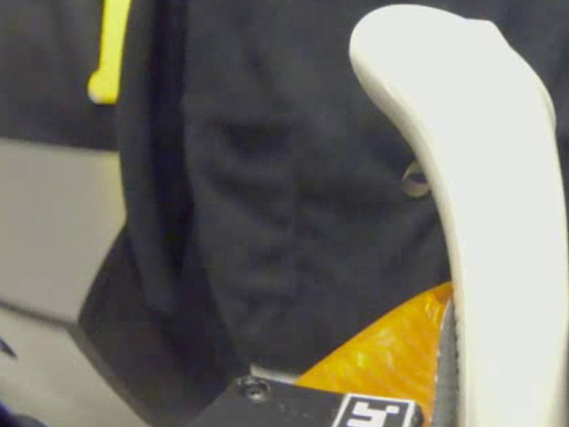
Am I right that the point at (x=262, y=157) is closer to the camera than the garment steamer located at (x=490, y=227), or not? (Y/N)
N
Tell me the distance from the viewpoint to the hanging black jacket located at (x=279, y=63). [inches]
10.7 in
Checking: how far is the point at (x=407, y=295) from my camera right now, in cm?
32.3 cm
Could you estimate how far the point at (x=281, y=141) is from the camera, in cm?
28.6 cm
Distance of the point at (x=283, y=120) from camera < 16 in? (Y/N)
Y
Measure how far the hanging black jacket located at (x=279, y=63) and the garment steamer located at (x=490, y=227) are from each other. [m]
0.209 m
